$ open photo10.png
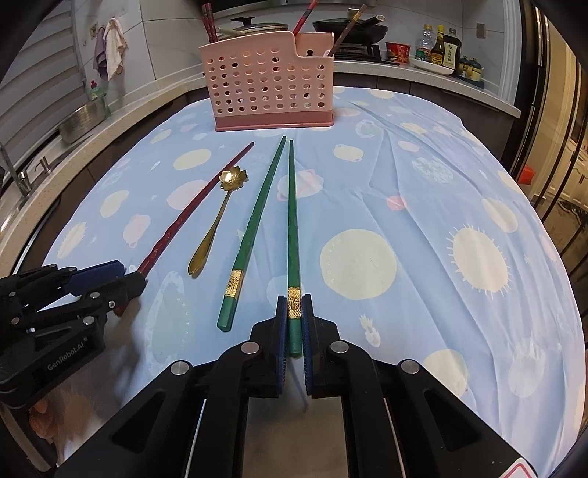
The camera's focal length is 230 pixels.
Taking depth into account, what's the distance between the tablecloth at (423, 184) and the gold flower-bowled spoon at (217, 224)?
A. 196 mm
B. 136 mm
A
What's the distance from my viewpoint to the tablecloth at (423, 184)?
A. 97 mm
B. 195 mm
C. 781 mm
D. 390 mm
B
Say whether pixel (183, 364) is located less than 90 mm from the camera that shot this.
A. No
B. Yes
B
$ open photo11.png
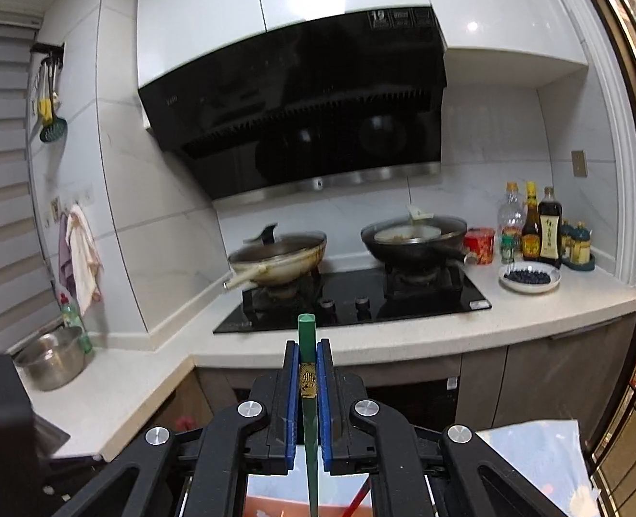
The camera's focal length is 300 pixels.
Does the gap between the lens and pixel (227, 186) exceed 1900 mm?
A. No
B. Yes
A
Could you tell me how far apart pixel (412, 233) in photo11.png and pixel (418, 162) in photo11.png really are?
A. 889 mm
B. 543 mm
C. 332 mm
C
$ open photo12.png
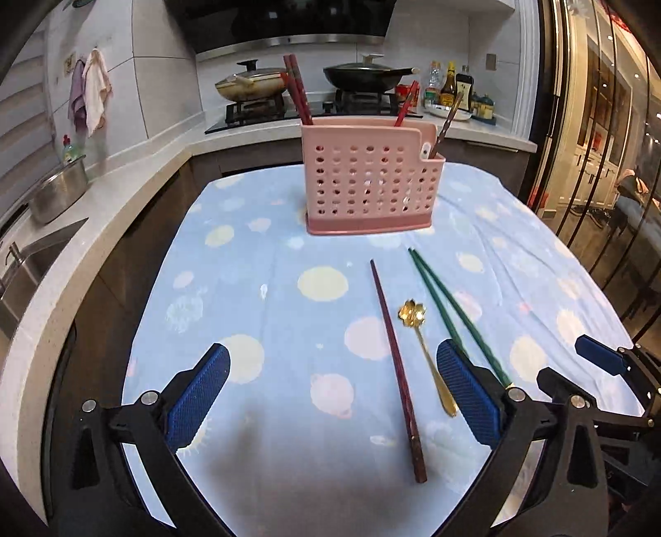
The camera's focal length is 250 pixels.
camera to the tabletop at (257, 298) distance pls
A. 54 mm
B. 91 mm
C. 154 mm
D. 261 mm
D
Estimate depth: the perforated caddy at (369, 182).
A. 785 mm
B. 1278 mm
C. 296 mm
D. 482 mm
C
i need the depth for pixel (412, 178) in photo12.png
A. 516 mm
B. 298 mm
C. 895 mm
B
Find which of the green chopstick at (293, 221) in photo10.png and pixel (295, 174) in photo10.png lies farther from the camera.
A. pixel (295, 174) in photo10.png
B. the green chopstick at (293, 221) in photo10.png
A
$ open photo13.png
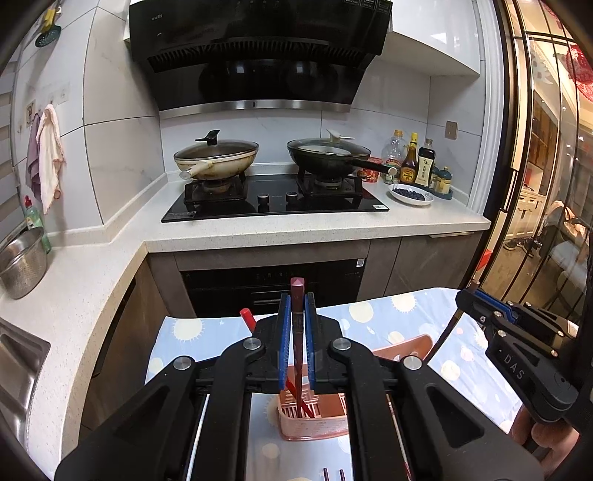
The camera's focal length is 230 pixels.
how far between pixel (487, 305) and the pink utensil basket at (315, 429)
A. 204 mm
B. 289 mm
A
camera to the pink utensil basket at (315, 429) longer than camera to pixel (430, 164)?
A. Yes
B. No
B
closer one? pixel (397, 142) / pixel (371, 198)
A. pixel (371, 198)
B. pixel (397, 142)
A
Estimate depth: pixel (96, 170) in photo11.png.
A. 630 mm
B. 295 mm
A
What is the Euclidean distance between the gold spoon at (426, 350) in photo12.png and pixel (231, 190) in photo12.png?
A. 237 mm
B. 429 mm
B
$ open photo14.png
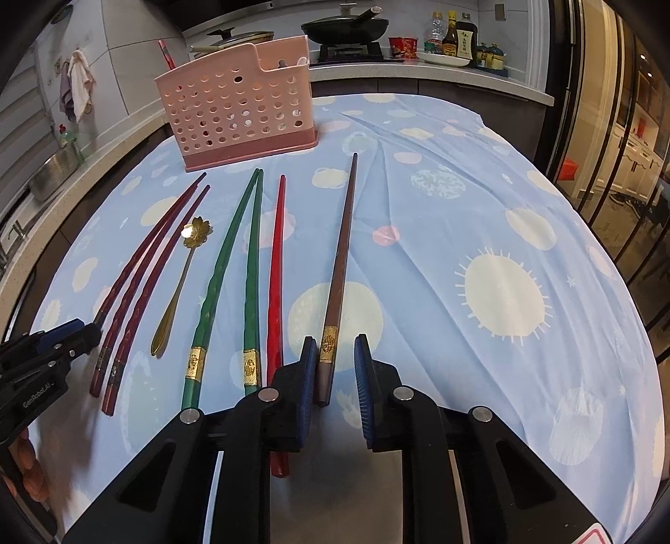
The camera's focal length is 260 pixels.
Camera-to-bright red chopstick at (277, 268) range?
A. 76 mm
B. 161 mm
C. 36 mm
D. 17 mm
B
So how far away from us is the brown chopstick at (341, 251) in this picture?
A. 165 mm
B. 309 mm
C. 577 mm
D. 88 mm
A
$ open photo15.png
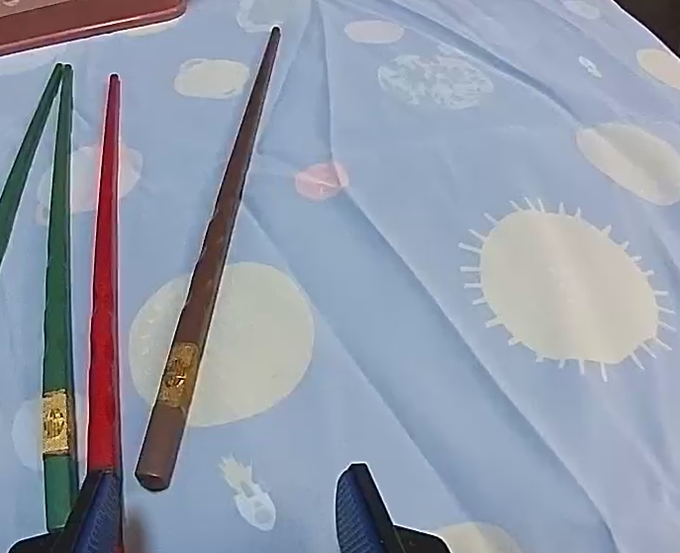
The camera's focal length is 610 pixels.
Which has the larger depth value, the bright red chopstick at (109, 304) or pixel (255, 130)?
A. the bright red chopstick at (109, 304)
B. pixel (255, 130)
B
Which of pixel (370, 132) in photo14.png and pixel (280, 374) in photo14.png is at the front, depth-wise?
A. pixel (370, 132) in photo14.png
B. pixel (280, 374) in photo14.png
B
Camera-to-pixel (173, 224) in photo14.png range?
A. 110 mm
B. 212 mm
B
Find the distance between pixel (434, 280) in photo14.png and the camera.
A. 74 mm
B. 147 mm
B
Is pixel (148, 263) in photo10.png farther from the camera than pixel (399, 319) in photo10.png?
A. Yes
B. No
A
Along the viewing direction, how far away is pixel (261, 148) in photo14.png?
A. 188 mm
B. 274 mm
B
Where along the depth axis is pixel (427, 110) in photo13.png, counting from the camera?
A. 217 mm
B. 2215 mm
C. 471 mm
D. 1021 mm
D
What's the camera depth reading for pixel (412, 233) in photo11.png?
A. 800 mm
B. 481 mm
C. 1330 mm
A
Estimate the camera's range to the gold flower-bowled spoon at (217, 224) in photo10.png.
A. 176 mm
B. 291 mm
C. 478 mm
A
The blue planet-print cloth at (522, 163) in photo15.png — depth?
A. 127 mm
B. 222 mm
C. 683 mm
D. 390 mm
B
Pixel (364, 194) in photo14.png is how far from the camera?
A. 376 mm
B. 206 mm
B
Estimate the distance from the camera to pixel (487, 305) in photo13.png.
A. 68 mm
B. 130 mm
B
